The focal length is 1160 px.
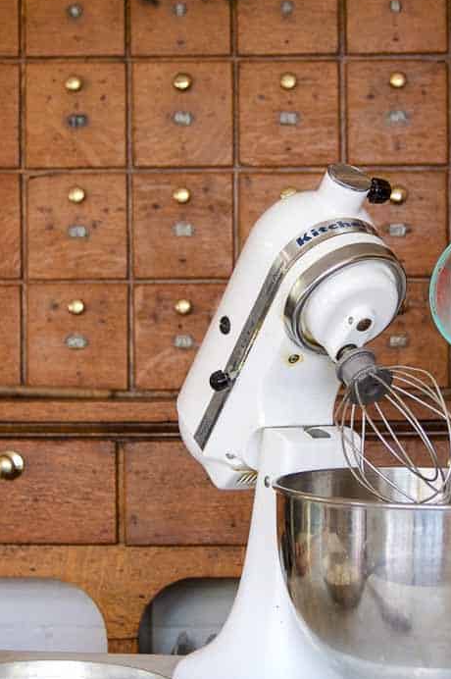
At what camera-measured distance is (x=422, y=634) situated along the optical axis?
2.56 ft

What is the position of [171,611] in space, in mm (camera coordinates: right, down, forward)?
(-136, 682, 2891)

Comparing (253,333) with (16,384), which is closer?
(253,333)

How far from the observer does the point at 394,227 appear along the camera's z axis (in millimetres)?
2509

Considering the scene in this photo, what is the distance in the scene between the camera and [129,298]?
2549 millimetres

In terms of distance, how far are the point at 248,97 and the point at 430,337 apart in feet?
2.15

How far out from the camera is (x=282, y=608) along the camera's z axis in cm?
97

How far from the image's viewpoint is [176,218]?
2.55 meters

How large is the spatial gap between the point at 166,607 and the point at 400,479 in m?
1.98

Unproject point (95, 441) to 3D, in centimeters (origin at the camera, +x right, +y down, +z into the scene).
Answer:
(-28, 22, 246)

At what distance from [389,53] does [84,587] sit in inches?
51.9

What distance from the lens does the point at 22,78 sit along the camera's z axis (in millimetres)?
2576

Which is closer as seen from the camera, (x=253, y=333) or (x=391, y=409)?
(x=253, y=333)

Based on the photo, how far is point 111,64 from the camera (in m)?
2.55

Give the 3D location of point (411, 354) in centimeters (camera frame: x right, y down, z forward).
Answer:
(41, 3, 251)

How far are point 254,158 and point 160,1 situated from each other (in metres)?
0.40

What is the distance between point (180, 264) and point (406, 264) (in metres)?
0.49

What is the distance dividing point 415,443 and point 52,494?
2.54 ft

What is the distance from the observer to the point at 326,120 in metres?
2.52

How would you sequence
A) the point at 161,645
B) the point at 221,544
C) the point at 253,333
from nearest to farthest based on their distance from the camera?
the point at 253,333
the point at 221,544
the point at 161,645

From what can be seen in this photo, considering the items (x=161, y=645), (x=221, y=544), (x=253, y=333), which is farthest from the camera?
(x=161, y=645)

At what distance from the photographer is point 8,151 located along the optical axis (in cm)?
258
